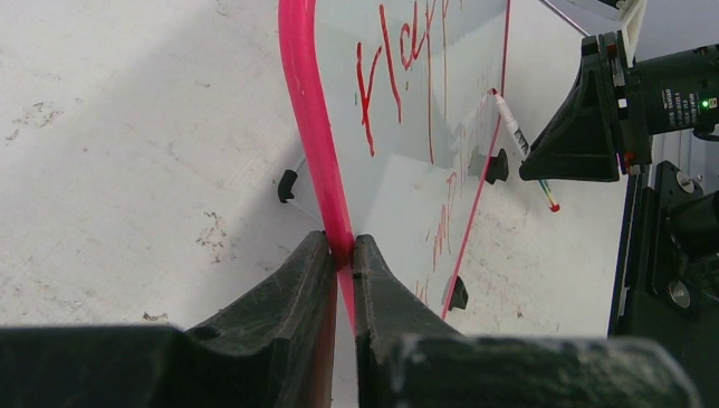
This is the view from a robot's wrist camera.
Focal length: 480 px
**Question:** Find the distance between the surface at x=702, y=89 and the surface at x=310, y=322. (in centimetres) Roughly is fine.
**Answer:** about 35 centimetres

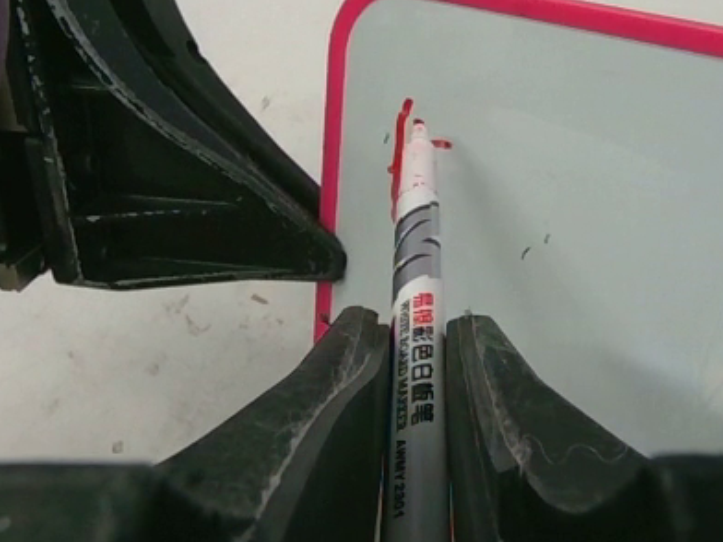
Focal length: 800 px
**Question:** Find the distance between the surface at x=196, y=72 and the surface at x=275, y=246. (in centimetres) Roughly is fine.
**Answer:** about 6 centimetres

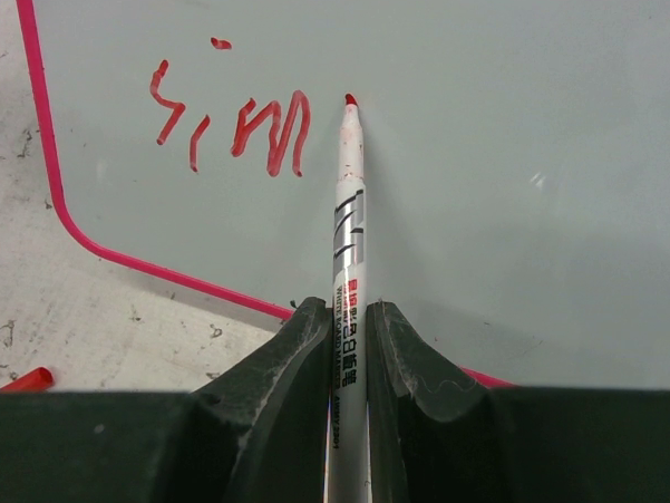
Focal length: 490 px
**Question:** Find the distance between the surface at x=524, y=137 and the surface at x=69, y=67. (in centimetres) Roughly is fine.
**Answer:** about 17 centimetres

